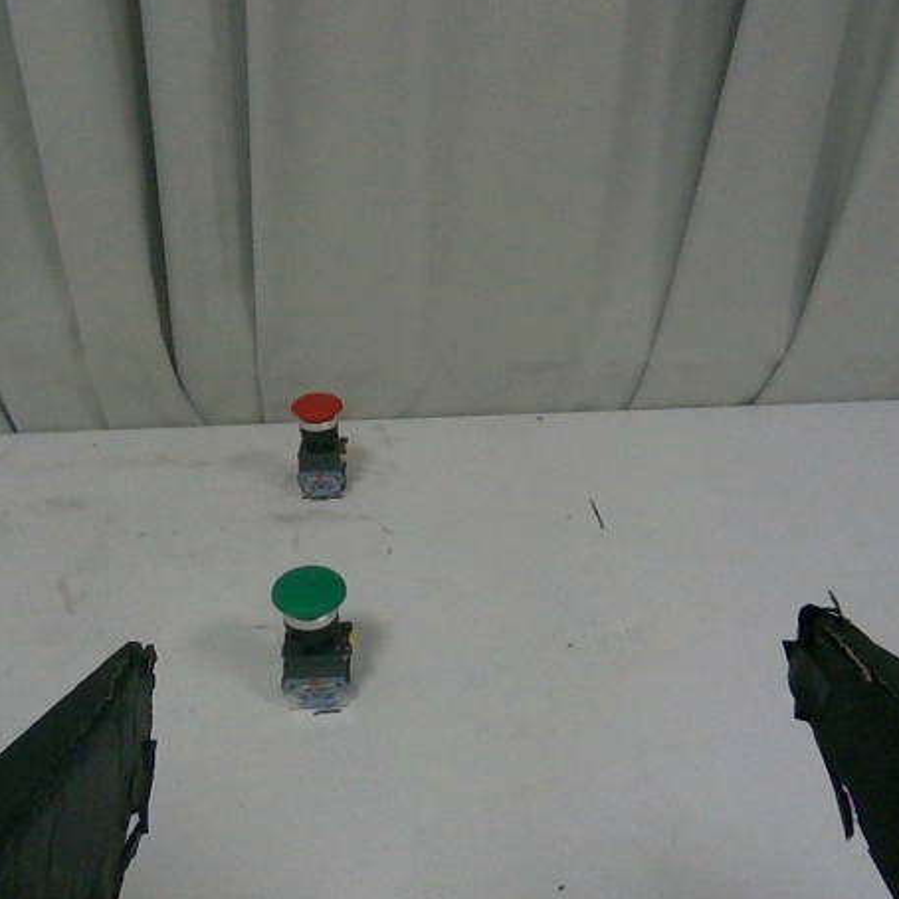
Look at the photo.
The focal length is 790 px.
Query: After a 200 mm push forward along its pointing axis, is the end effector still shy of the green button? Yes or no?
Result: Yes
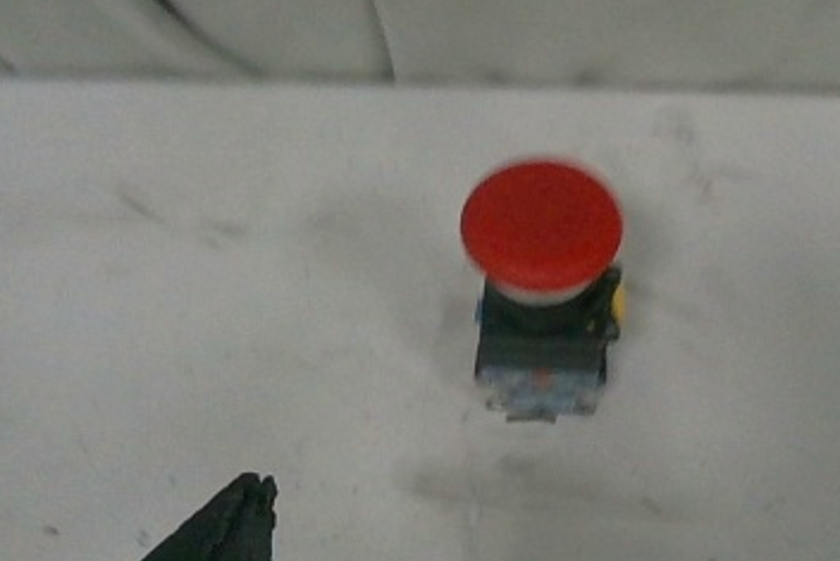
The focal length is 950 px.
Query: After a 200 mm push forward along its pointing axis, is the end effector still shy of the red-capped button? Yes or no?
Result: No
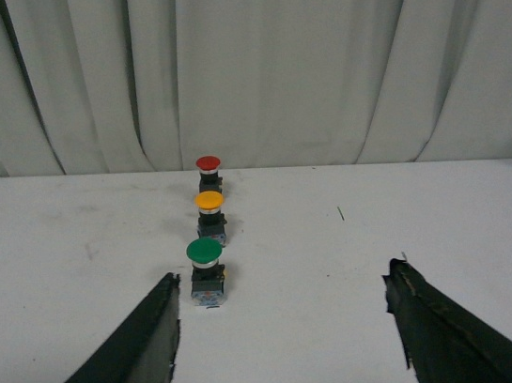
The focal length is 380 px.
Query: After a 330 mm push forward along its pointing axis, is the end effector still shy of the green button at (204, 251)? Yes or no?
Result: No
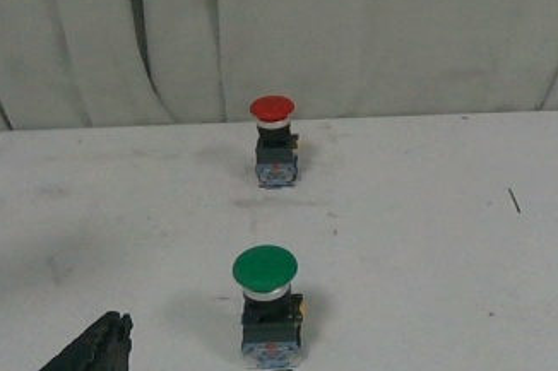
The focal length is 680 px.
Query: After a 500 mm push forward along its pointing axis, is the end effector still shy of the green button? Yes or no?
Result: No
